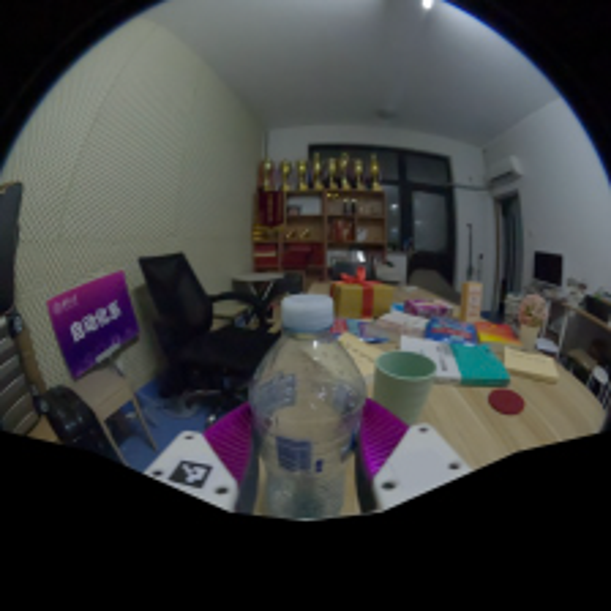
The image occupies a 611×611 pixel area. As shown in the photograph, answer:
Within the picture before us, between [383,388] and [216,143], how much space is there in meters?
2.62

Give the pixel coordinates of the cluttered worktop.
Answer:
[467,421]

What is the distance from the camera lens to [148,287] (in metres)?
1.07

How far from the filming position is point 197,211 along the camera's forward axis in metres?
1.88

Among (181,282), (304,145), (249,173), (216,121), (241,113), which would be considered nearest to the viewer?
(181,282)

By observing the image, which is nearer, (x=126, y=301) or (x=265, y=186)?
(x=126, y=301)

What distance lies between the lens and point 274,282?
9.782 ft

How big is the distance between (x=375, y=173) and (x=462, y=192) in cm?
163.9

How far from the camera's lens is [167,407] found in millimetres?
1278

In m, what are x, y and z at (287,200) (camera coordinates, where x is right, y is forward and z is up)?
(-0.284, 3.277, 1.527)

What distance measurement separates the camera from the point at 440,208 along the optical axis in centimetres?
321.2

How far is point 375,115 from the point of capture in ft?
8.38

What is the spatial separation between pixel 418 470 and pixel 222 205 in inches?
105.17

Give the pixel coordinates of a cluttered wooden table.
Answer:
(533, 415)

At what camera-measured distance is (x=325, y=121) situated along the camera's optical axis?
9.377ft

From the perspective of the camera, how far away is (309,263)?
11.135 feet

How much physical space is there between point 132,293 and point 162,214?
0.63m

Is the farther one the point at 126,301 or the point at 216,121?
the point at 216,121

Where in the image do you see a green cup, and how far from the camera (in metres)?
[405,383], 0.239 metres

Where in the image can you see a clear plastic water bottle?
(306,405)

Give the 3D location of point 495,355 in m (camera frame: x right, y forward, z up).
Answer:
(0.475, 0.447, -0.131)
